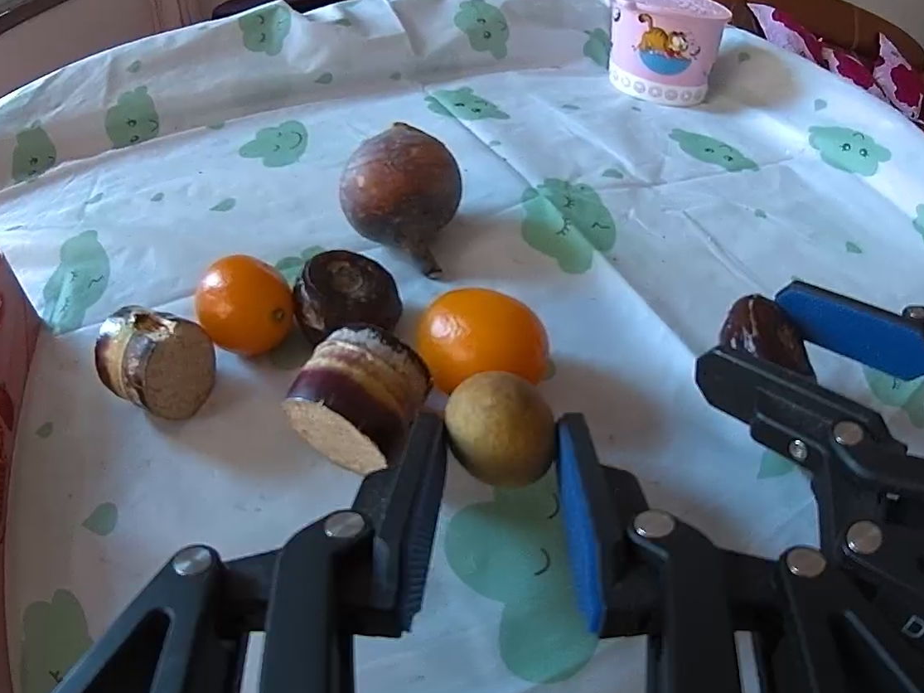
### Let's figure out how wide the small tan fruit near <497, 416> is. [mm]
24 mm

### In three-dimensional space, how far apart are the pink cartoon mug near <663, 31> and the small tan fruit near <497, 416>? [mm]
331 mm

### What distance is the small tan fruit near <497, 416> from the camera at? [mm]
110 mm

